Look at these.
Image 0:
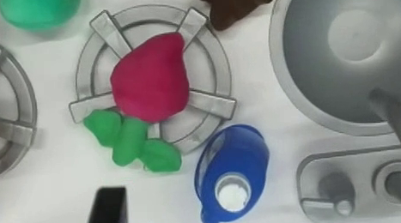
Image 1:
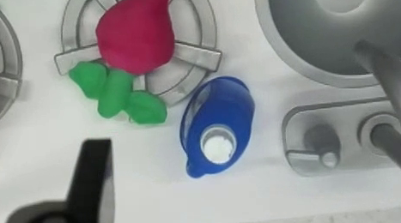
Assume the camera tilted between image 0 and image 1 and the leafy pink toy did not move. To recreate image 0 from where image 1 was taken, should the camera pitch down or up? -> up
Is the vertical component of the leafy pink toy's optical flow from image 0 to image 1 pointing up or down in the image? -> up
